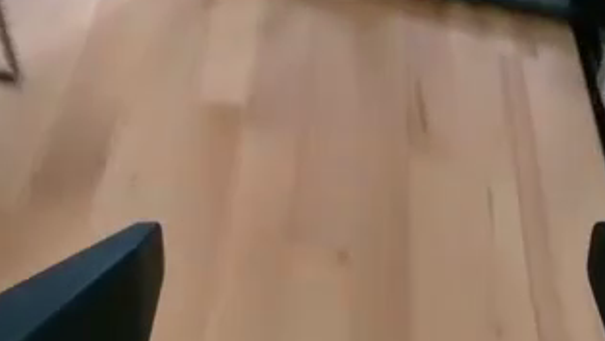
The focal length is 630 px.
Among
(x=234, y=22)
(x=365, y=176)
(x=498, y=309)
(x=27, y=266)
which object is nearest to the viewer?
(x=27, y=266)

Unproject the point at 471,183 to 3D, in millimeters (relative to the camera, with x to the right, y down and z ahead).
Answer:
(140, 11, 518)

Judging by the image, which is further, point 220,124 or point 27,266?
point 220,124

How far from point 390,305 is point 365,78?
21.0 centimetres

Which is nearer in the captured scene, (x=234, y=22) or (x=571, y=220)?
(x=571, y=220)

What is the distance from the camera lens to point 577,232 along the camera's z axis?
0.512m

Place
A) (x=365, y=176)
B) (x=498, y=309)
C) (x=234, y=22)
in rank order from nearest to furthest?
(x=498, y=309) < (x=365, y=176) < (x=234, y=22)

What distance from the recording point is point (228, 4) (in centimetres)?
57.4

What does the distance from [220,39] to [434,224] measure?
24.4 centimetres

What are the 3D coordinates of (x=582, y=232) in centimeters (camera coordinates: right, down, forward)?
(23.2, 5.1, 51.4)

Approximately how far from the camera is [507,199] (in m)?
0.517

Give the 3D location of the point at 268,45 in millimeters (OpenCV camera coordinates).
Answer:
(-30, -113, 557)

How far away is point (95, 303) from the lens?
0.085 meters

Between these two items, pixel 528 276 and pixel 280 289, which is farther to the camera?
pixel 528 276

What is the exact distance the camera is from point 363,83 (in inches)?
21.77

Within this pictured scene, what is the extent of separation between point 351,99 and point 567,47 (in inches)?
10.21

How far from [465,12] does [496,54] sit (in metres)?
0.060

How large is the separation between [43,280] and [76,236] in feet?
1.208

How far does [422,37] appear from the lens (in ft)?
1.971

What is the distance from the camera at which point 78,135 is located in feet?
1.547

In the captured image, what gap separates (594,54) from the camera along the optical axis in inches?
24.94

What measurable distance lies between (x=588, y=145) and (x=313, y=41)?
271 mm

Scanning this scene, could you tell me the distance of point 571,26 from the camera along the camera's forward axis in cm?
65.5
